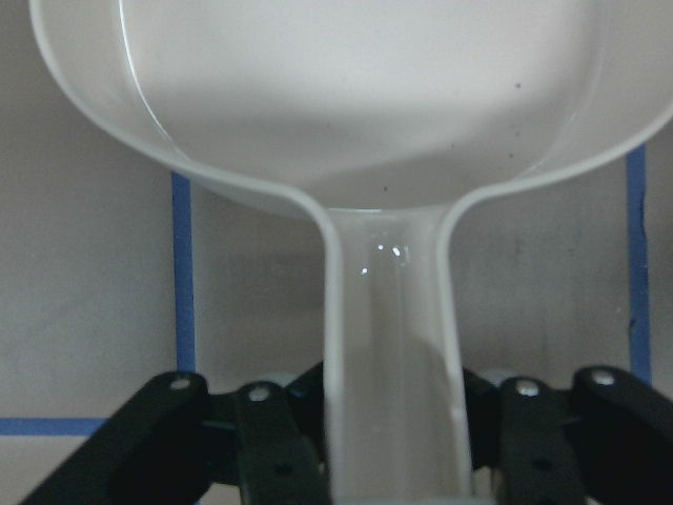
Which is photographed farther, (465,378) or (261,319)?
(261,319)

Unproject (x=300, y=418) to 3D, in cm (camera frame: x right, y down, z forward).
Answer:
(-1.0, 3.8, 11.3)

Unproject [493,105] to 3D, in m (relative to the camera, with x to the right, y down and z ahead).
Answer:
(0.061, -0.060, 0.202)

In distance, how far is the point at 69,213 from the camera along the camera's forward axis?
28.8 cm

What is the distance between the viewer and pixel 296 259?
0.288 m

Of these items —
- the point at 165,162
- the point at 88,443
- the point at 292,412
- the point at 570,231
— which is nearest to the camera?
the point at 88,443

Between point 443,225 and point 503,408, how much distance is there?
0.052 m

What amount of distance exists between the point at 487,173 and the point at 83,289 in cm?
23.6

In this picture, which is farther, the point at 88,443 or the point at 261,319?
the point at 261,319

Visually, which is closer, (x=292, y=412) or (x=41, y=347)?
(x=292, y=412)

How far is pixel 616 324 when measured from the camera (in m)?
0.284

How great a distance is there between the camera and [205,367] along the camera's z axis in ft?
0.947

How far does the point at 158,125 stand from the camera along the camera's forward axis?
20.3 centimetres

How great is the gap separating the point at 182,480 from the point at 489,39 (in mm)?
192

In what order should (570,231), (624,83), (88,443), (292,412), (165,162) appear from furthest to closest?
(570,231) → (624,83) → (165,162) → (292,412) → (88,443)

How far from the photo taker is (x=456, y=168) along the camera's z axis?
198 mm

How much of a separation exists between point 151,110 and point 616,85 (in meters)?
0.185

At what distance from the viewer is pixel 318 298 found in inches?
11.29

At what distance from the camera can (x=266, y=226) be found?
0.288 metres

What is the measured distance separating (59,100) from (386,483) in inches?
11.33

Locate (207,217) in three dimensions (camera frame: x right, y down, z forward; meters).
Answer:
(-0.080, -0.020, 0.288)

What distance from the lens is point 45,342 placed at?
0.947 feet

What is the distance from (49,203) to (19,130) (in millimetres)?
47
